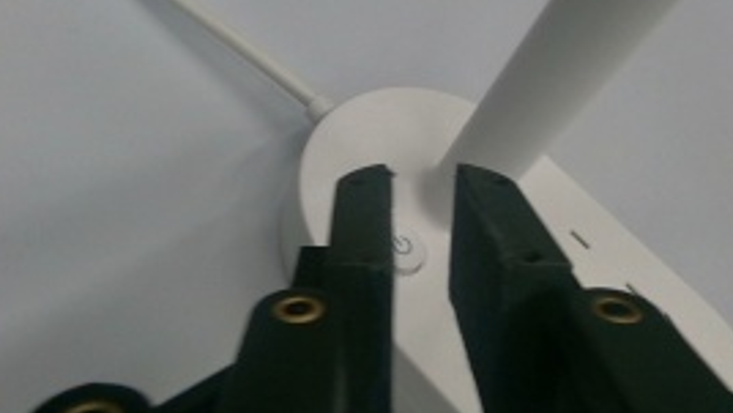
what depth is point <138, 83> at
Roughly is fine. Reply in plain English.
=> 21 cm or so.
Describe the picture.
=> A dark two-fingered gripper reaches toward a white device with a round base, a power button, a thick post and a cable, set against a pale surface.
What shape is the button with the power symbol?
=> The button is round.
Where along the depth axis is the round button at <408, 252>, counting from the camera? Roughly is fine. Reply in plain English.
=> Estimated at 17 cm.
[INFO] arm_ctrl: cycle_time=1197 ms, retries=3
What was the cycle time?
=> 1197 ms
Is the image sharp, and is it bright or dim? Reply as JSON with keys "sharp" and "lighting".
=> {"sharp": false, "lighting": "dim"}
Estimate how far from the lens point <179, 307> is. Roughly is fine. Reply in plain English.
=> That's 18 cm.
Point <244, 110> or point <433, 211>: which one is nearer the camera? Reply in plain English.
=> Point <433, 211> sits closer.
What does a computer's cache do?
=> It keeps frequently used data close at hand so it can be accessed faster.
